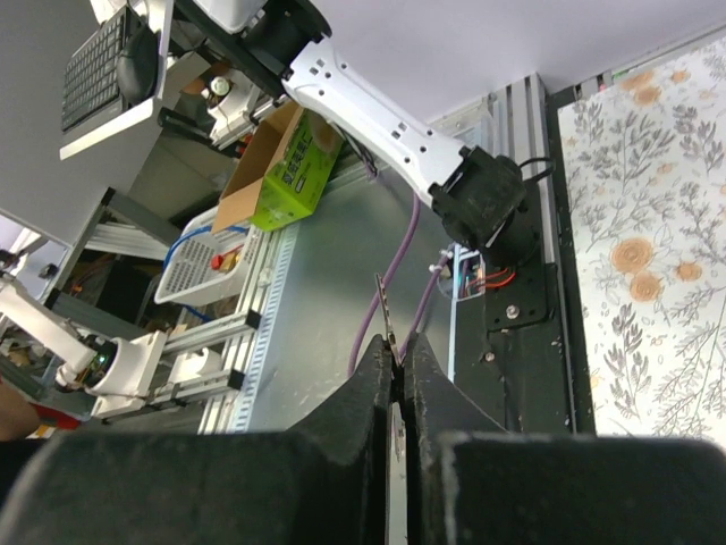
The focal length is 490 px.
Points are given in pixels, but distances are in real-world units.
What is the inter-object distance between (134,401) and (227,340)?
208mm

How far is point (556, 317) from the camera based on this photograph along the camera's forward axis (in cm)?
48.5

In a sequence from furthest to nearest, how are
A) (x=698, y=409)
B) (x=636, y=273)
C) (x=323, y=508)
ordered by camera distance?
(x=636, y=273)
(x=698, y=409)
(x=323, y=508)

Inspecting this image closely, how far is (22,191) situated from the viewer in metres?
1.94

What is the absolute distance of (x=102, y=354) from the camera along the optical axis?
94.1 cm

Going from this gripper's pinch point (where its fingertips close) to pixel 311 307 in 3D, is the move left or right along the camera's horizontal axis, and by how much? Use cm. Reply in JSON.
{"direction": "left", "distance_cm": 8.9}

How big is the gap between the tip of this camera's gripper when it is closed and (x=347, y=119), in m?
0.37

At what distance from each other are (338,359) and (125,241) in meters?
2.01

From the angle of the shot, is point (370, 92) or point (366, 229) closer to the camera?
point (370, 92)

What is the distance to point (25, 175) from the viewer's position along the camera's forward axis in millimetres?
1953

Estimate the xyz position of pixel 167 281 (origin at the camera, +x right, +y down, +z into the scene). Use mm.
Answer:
(-495, 22, 1289)

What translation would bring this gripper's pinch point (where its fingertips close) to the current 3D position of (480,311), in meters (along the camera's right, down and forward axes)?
(0.122, 0.024, 0.400)

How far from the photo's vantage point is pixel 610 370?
425mm

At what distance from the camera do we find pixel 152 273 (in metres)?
2.74

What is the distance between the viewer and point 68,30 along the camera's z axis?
2.19 metres

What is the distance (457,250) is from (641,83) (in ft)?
0.98

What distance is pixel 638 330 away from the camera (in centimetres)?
42.7

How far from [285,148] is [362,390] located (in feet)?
2.41

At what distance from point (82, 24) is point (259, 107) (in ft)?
4.78

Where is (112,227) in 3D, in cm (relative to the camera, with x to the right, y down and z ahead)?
(-112.7, -20.3, 231.1)

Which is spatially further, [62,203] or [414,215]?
[62,203]

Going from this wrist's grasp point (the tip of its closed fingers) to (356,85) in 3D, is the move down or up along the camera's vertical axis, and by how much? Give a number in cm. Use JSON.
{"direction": "up", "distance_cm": 20.0}

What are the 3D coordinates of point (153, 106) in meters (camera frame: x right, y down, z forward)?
(-0.248, -0.198, 0.605)

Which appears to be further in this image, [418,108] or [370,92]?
[418,108]

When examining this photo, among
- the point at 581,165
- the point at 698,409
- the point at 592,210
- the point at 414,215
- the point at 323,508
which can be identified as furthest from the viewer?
the point at 414,215

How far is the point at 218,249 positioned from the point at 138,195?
4.810 feet

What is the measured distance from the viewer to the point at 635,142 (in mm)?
530
